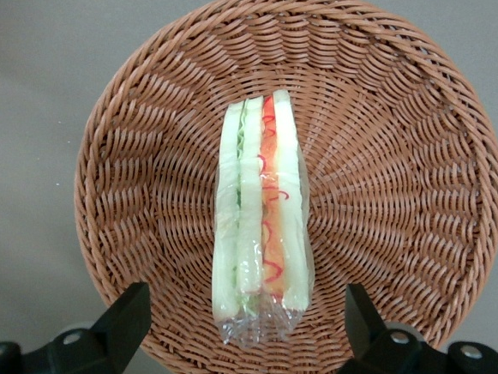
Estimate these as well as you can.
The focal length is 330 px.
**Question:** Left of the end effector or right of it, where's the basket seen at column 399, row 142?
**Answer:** right

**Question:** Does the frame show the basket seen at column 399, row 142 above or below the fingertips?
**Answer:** above

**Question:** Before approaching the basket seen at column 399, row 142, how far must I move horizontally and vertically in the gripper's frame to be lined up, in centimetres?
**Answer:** 10.9 to the right, 6.6 up

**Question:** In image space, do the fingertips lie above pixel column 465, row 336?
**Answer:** yes

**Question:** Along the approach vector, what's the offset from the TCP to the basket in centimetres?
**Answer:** 10.5

